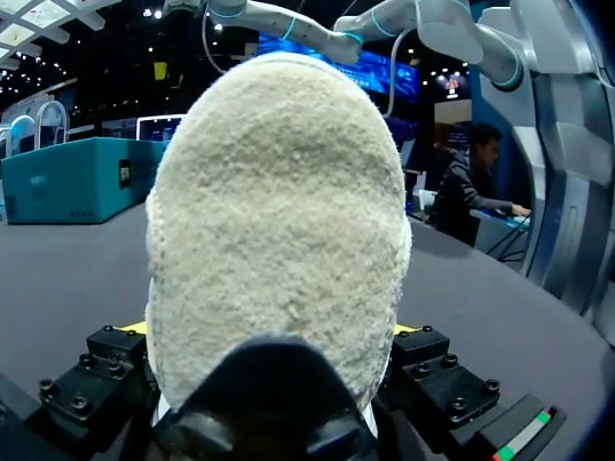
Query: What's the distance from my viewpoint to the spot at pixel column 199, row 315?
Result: 1.7 inches.
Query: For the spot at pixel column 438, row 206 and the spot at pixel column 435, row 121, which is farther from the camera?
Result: The spot at pixel column 435, row 121.
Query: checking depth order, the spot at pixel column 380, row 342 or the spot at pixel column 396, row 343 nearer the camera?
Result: The spot at pixel column 380, row 342.
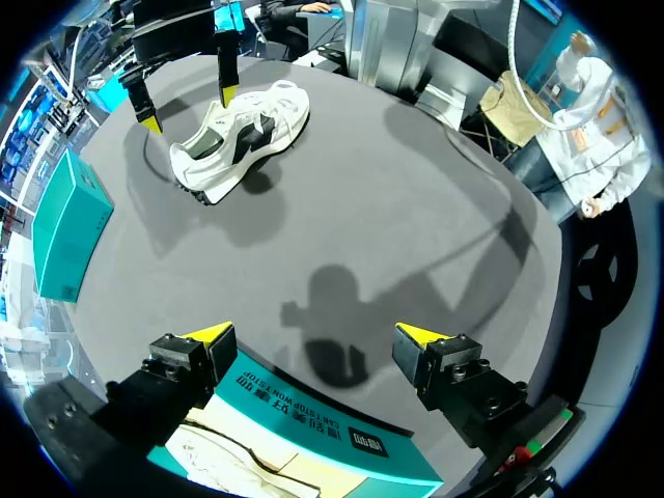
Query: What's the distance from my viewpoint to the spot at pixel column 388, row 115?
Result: 15.8 inches.
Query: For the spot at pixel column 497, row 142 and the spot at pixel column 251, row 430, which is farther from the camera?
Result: The spot at pixel column 497, row 142.
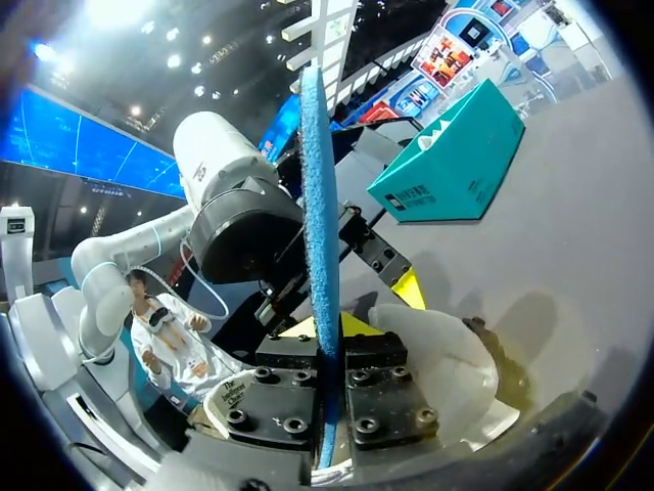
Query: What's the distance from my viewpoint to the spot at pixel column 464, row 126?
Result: 10.6 inches.
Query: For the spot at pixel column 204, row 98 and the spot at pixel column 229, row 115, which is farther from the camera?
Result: The spot at pixel column 229, row 115.
